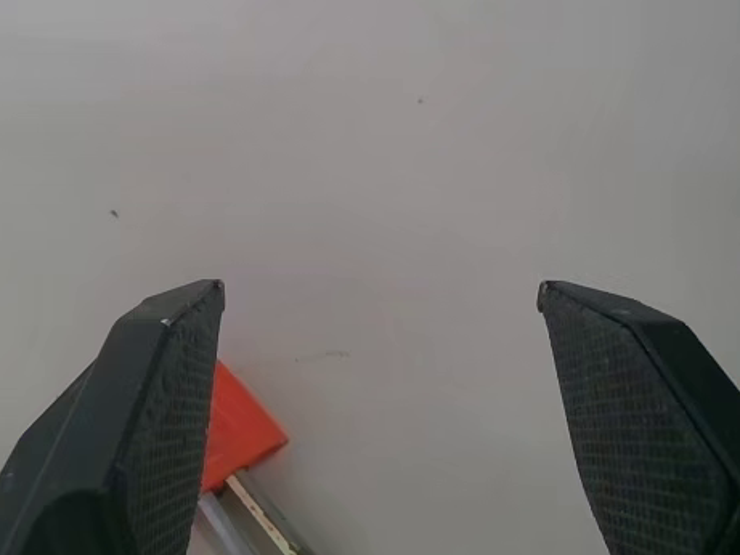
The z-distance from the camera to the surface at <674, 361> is 7.4 cm.
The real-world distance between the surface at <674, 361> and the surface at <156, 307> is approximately 6.3 cm.
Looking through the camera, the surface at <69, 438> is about 6.1 cm away.
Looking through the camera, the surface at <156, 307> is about 8.2 cm away.
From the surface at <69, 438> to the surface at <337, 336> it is 10.3 cm.
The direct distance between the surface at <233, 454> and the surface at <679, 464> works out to 9.4 cm.
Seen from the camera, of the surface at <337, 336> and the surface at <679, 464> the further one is the surface at <337, 336>.
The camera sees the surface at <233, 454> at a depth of 13.7 cm.
